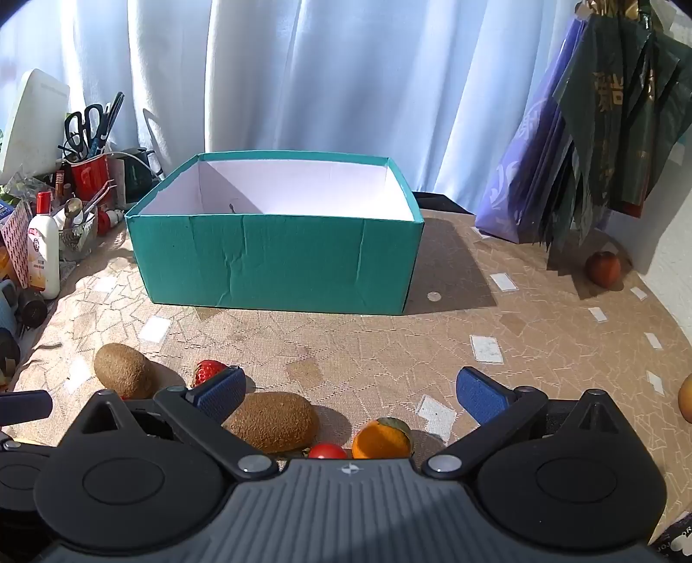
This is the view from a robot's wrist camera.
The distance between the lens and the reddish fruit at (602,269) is 42 cm.
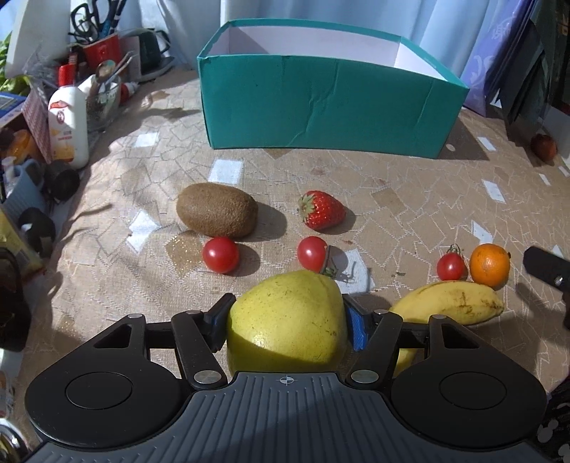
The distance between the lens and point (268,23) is 32 cm.
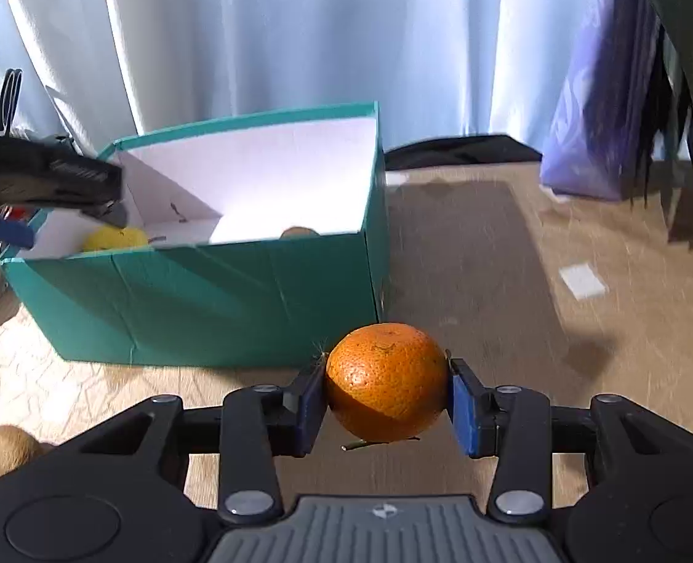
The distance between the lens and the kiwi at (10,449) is 24 cm.
